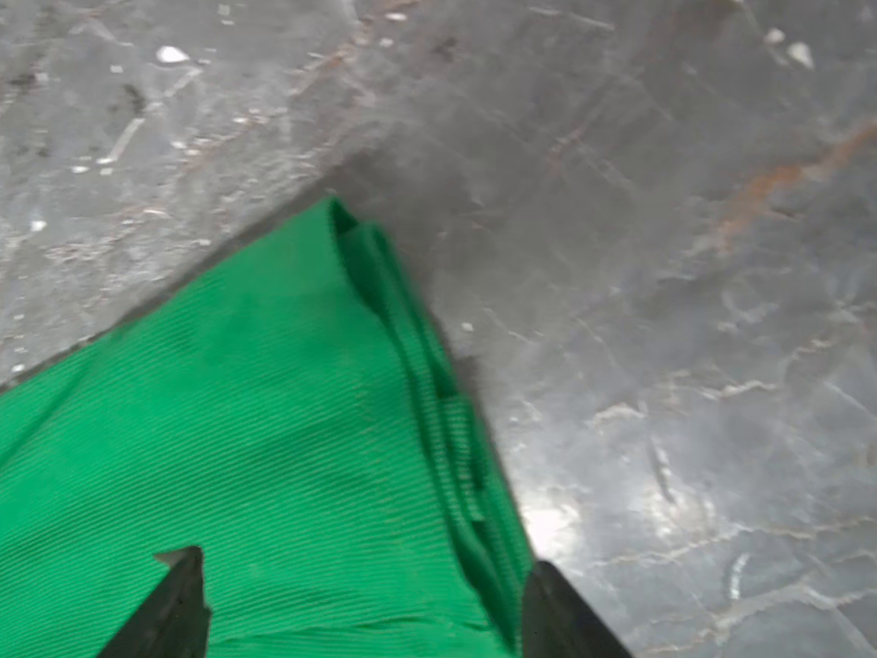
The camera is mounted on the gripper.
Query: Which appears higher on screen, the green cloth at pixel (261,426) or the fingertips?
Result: the green cloth at pixel (261,426)
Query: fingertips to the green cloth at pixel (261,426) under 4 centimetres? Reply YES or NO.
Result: NO
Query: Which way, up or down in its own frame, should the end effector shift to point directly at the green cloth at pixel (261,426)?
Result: down
